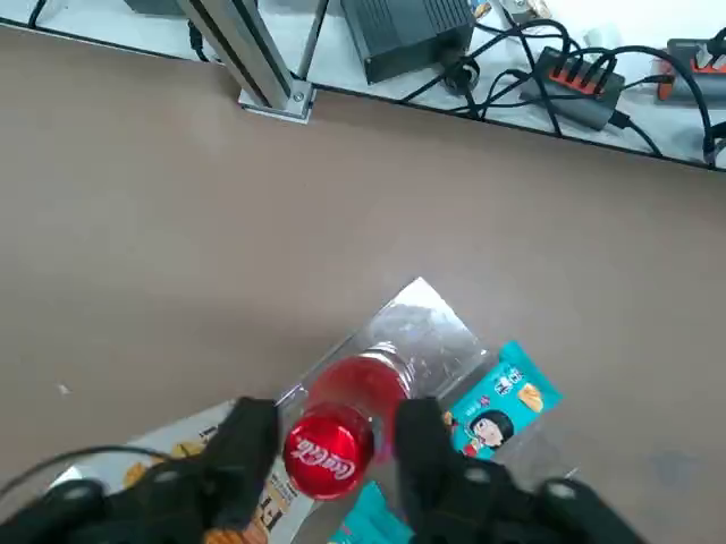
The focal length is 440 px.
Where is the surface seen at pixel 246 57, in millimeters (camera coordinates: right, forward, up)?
(-110, 400, 202)

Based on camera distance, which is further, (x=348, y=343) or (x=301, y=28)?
(x=301, y=28)

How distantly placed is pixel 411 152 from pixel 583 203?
0.628 feet

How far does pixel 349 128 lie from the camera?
1.629ft

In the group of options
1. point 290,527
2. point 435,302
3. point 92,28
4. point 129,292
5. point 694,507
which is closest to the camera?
point 290,527

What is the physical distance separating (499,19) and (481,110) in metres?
0.110

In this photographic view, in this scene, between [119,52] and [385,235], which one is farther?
[119,52]

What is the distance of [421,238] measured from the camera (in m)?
0.476

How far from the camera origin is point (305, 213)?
49.2 cm

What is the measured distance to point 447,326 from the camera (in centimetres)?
31.7

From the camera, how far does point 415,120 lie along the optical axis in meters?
0.490

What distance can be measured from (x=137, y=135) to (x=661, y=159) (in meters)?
0.593

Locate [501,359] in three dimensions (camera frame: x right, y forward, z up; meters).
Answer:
(0.104, 0.337, -0.064)

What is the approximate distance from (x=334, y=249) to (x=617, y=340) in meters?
0.310

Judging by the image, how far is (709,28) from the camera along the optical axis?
1.526 ft

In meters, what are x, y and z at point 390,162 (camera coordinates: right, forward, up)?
(0.027, 0.488, 0.127)

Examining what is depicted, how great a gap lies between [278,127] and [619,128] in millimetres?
375

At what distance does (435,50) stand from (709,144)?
295 mm

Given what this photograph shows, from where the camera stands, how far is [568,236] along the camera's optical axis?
0.460 m

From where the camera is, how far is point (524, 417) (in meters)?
0.327

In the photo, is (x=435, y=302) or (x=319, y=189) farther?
(x=319, y=189)

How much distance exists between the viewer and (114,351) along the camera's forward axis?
1.643 feet

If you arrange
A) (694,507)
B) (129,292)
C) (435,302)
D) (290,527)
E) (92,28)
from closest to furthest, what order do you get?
(290,527) < (435,302) < (694,507) < (129,292) < (92,28)
